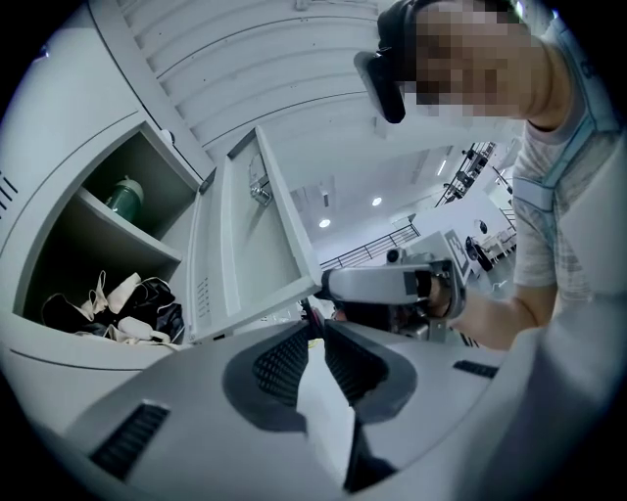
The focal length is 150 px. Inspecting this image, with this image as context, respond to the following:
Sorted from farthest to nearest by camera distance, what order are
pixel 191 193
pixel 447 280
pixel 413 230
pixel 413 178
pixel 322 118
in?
pixel 413 230 > pixel 413 178 > pixel 322 118 > pixel 191 193 > pixel 447 280

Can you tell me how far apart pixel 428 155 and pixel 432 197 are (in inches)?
97.43

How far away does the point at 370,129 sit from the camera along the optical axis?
1.339 meters

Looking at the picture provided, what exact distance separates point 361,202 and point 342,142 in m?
4.442

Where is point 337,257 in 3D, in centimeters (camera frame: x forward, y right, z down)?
(643.2, 98.8, 24.6)

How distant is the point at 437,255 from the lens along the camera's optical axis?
138 mm

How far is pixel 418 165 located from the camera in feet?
14.820

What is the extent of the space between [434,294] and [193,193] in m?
0.581

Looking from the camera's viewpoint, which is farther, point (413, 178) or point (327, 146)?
point (413, 178)

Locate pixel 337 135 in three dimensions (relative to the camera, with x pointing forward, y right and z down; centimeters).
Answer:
(131.6, 23.7, -123.5)

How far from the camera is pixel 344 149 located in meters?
1.456

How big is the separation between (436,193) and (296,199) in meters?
6.645

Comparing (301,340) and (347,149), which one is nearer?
(301,340)

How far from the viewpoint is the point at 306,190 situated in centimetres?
447.3

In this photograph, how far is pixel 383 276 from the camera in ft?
0.360

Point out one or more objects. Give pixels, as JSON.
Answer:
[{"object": "green bottle", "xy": [121, 193]}]

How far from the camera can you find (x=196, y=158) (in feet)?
2.983

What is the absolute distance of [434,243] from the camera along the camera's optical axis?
0.459 ft
